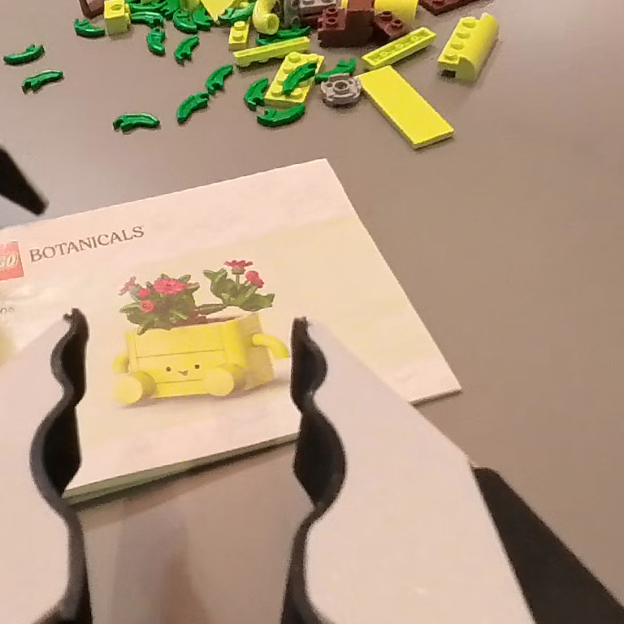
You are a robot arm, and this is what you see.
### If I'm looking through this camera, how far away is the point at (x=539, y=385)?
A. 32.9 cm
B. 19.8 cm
B

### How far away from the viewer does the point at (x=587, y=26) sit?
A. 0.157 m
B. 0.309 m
B

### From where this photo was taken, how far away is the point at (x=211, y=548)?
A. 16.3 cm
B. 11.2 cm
A

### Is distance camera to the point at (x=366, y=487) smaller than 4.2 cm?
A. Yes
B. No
B

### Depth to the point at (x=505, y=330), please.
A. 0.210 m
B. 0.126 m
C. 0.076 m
A

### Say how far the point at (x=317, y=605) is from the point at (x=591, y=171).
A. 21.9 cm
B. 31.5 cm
A

